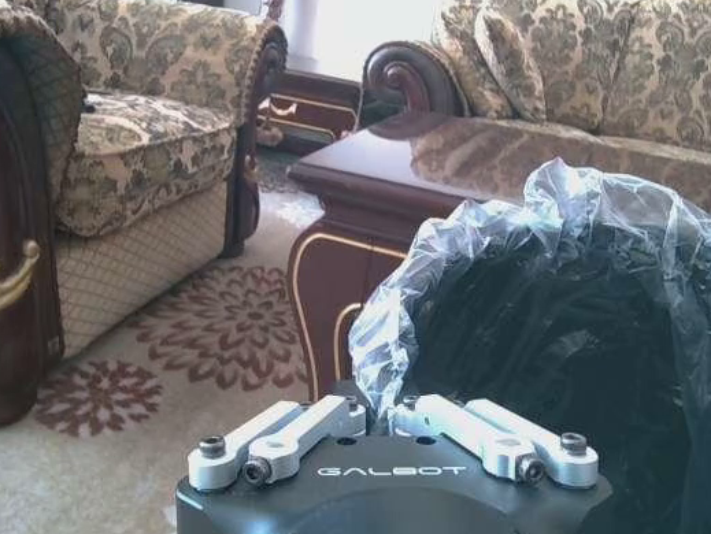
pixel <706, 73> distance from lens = 206.9 centimeters
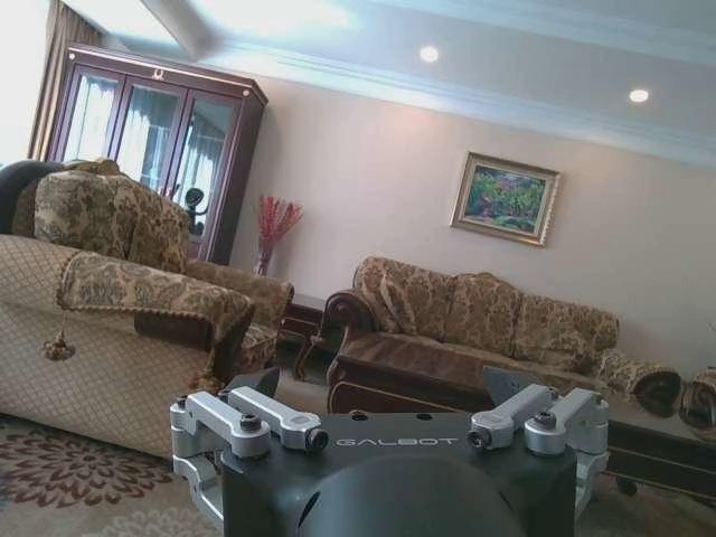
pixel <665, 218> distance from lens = 361.7 centimeters
